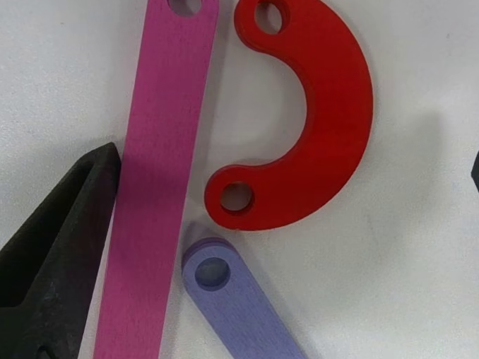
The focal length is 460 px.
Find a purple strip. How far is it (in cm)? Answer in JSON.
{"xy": [259, 345], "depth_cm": 14.0}
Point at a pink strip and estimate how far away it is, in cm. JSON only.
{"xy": [156, 192], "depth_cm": 12.5}
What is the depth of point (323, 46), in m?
0.128
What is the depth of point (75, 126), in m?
0.123
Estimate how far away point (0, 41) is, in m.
0.116
